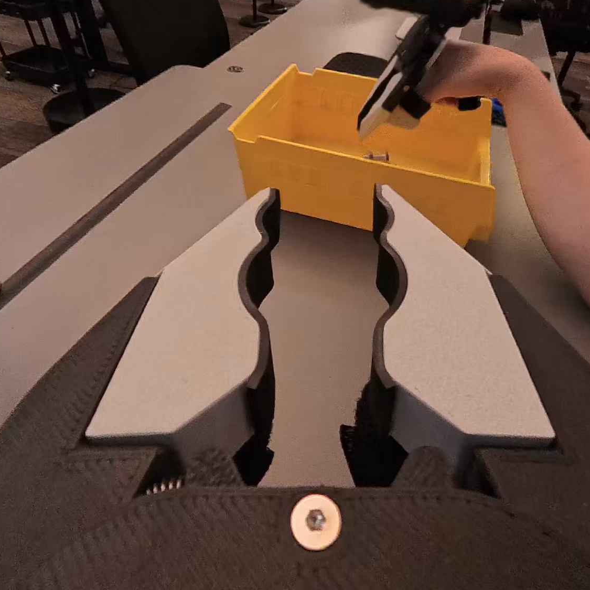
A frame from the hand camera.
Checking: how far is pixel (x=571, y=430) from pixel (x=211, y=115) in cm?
69.8
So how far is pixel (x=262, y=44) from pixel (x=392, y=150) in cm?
59.2
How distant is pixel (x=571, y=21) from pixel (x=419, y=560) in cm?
229.1
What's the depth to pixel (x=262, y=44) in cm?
95.6
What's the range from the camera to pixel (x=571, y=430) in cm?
6.5
